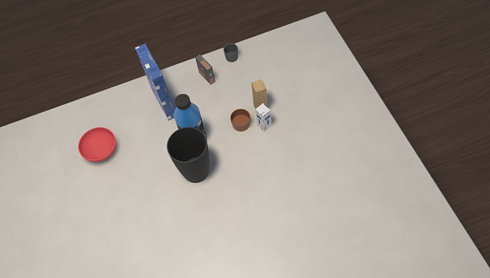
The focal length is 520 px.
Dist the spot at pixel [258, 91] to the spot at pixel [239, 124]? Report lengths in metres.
~0.102 meters
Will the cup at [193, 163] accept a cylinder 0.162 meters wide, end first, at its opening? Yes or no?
no
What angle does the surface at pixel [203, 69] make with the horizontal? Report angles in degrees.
~89 deg
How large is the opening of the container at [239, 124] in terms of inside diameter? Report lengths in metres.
~0.044 meters
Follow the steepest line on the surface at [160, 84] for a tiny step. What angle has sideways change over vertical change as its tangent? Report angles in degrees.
~0 deg
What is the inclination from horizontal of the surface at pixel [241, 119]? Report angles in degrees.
~0 deg
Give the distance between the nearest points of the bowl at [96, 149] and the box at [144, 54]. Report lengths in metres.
~0.123 meters
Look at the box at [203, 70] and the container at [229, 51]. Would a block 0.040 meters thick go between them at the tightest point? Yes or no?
yes
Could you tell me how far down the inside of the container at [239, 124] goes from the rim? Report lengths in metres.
~0.022 meters
